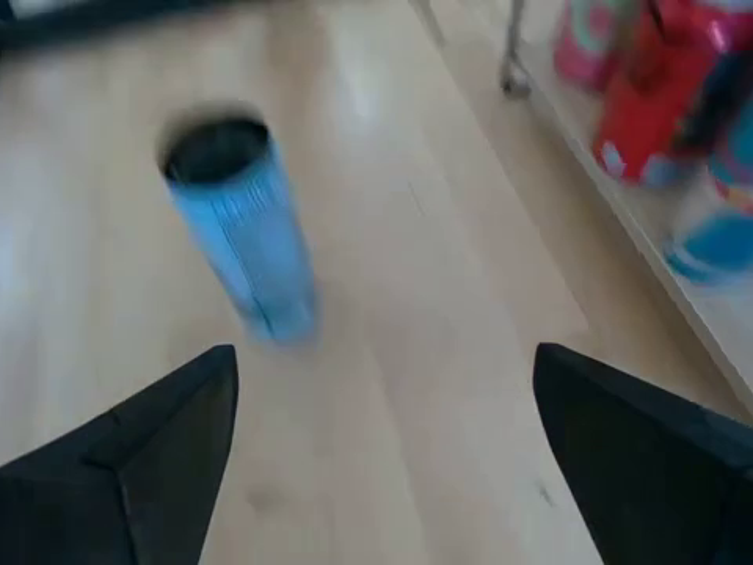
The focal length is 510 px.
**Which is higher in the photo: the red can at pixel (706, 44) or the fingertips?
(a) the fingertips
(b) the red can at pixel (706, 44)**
b

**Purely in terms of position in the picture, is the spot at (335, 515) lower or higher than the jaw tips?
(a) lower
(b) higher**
a

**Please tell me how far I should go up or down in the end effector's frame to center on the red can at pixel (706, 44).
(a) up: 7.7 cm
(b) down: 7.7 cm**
a

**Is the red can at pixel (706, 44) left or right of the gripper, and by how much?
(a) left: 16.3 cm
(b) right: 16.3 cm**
b

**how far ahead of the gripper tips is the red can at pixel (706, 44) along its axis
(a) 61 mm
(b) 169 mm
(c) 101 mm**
b

